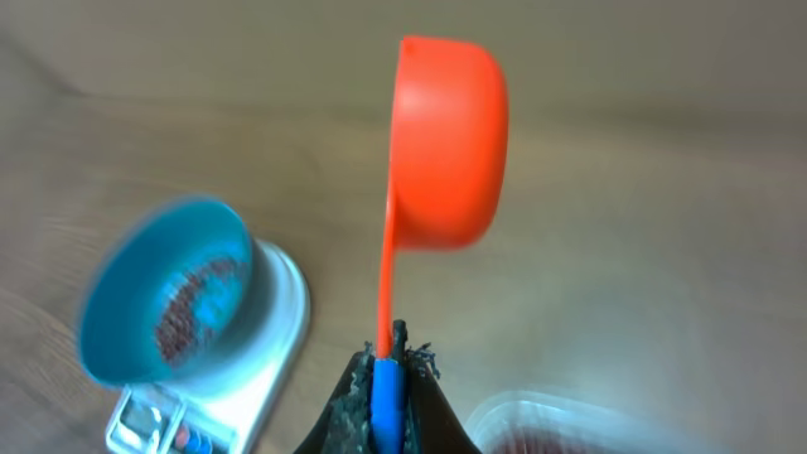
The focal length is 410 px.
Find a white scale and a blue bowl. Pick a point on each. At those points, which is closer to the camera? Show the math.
White scale: pixel (192, 415), depth ≈ 35.5 cm
Blue bowl: pixel (194, 233), depth ≈ 40.6 cm
Comparison: 35.5 < 40.6
Answer: white scale
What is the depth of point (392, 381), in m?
0.074
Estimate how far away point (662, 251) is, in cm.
32.0
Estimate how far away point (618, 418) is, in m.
0.275
